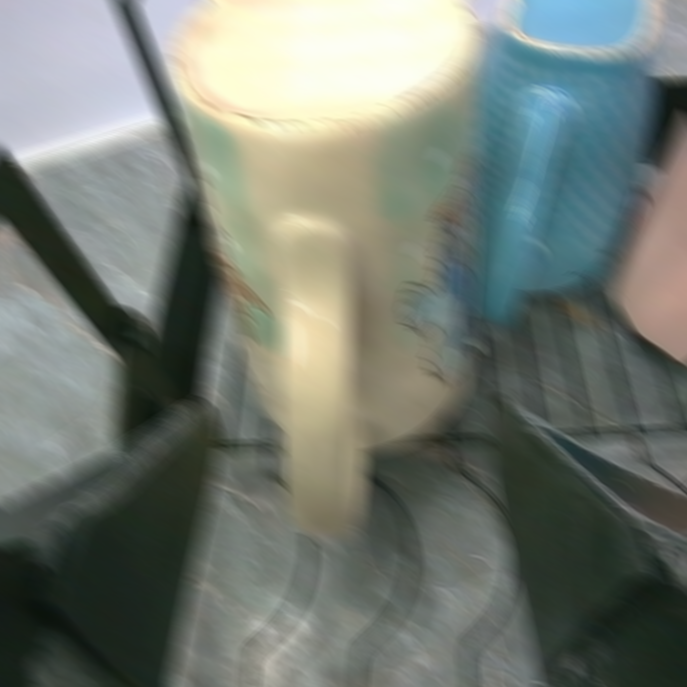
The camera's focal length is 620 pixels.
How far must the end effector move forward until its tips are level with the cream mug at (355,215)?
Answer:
1.3 inches
